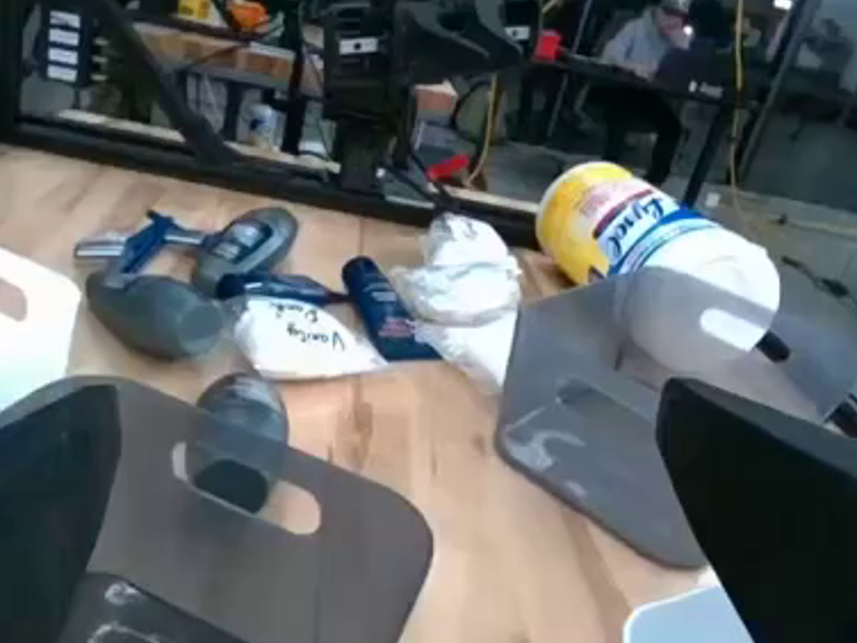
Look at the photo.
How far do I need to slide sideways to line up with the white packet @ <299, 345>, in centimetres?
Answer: left: 3.3 centimeters
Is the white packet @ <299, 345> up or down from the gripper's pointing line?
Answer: down
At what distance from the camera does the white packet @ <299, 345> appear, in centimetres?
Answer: 43.3 centimeters
